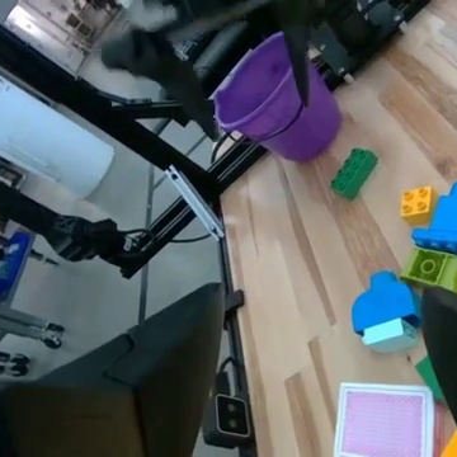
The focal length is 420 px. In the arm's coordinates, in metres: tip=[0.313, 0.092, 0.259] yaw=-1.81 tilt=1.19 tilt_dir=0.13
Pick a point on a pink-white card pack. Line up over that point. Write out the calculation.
Pink-white card pack: at (384, 427)
Where the gripper would land: right of the picture
Offset right in the picture ~ -0.131 m
Offset up in the picture ~ 0.037 m
Picture right, in the arm's axes = (cos(yaw), sin(yaw)) = (cos(-1.81), sin(-1.81)) = (-0.237, -0.972)
Picture up, in the arm's axes = (-sin(yaw), cos(yaw)) = (0.972, -0.237)
Move = offset right * picture right + offset up * picture up = -0.131 * (-0.237, -0.972) + 0.037 * (0.972, -0.237) = (0.067, 0.119) m
Target = tip + move = (0.313, 0.092) + (0.067, 0.119) = (0.380, 0.211) m
Length of the move = sqrt(0.067**2 + 0.119**2) = 0.137 m
Lined up to begin with (within 0.02 m)? 0.137 >= 0.02, so no
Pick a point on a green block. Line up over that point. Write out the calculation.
Green block: at (353, 173)
Where the gripper would land: right of the picture
Offset right in the picture ~ -0.119 m
Offset up in the picture ~ 0.332 m
Picture right, in the arm's axes = (cos(yaw), sin(yaw)) = (cos(-1.81), sin(-1.81)) = (-0.237, -0.972)
Picture up, in the arm's axes = (-sin(yaw), cos(yaw)) = (0.972, -0.237)
Move = offset right * picture right + offset up * picture up = -0.119 * (-0.237, -0.972) + 0.332 * (0.972, -0.237) = (0.351, 0.037) m
Target = tip + move = (0.313, 0.092) + (0.351, 0.037) = (0.664, 0.129) m
Length of the move = sqrt(0.351**2 + 0.037**2) = 0.353 m
Lined up to begin with (within 0.02 m)? 0.353 >= 0.02, so no
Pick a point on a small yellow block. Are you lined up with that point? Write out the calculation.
Small yellow block: at (418, 203)
Where the gripper would land: right of the picture
Offset right in the picture ~ -0.051 m
Offset up in the picture ~ 0.237 m
Picture right, in the arm's axes = (cos(yaw), sin(yaw)) = (cos(-1.81), sin(-1.81)) = (-0.237, -0.972)
Picture up, in the arm's axes = (-sin(yaw), cos(yaw)) = (0.972, -0.237)
Move = offset right * picture right + offset up * picture up = -0.051 * (-0.237, -0.972) + 0.237 * (0.972, -0.237) = (0.242, -0.007) m
Target = tip + move = (0.313, 0.092) + (0.242, -0.007) = (0.555, 0.085) m
Length of the move = sqrt(0.242**2 + (-0.007)**2) = 0.242 m
Lined up (within 0.02 m)? 0.242 >= 0.02, so no
